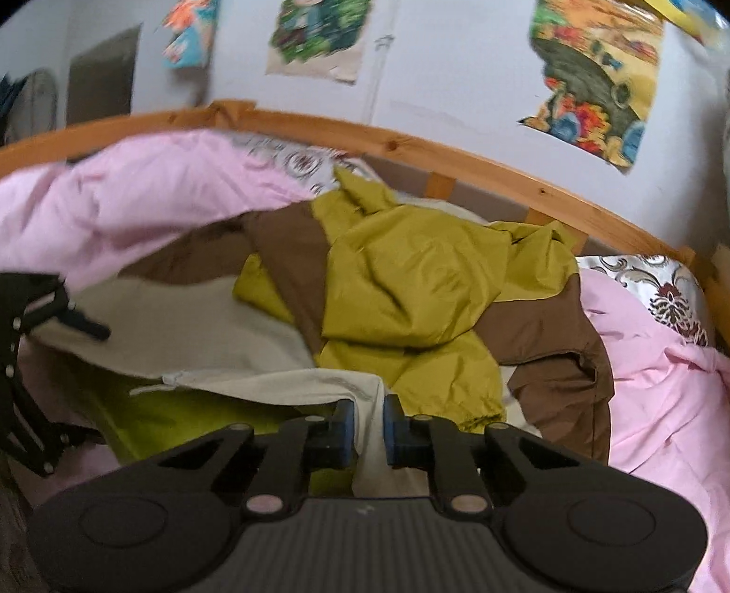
(1) Does this frame include the wooden bed rail? Write 1 for yes and 0 for no.
Solution: 1
(2) Point to a patterned pillow, then give the depth in m.
Solution: (664, 294), 0.350 m
(3) Check which of the spot at (568, 247) and the spot at (467, 327) is farther from the camera. Tell me briefly.
Solution: Probably the spot at (568, 247).
